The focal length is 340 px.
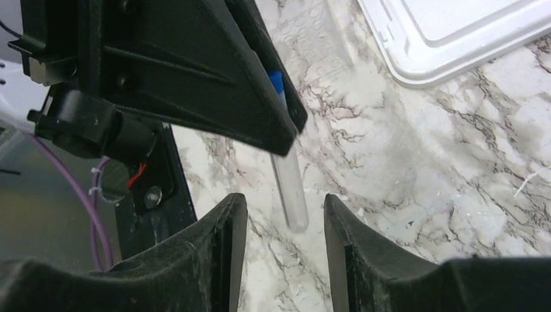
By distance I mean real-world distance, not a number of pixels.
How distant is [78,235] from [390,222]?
0.452m

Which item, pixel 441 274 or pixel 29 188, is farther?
pixel 29 188

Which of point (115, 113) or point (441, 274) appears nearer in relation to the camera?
point (441, 274)

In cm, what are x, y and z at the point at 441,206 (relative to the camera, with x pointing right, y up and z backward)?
(14.0, -4.3, -27.6)

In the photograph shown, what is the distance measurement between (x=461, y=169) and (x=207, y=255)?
25.8 centimetres

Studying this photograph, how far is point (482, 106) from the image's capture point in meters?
0.284

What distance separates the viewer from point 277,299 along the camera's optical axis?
1.067 feet

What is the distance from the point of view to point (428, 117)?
306 mm

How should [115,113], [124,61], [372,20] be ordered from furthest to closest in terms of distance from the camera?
[115,113], [372,20], [124,61]

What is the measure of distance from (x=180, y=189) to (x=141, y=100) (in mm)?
312

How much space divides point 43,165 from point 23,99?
32.6 centimetres

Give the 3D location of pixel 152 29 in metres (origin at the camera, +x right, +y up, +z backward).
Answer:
(-0.046, 0.047, -0.129)

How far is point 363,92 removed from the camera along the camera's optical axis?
0.351m

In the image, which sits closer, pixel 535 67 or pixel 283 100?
pixel 283 100

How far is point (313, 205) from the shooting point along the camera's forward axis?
1.108 feet

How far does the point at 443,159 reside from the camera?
11.33 inches

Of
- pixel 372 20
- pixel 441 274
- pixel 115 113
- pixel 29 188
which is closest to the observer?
pixel 441 274

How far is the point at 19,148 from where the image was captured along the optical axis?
0.704 m

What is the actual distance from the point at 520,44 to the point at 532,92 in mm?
46

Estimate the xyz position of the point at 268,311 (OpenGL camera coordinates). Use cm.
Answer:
(-0.6, -15.0, -32.6)

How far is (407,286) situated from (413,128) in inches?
11.57

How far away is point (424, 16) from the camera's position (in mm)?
326

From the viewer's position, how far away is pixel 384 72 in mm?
346
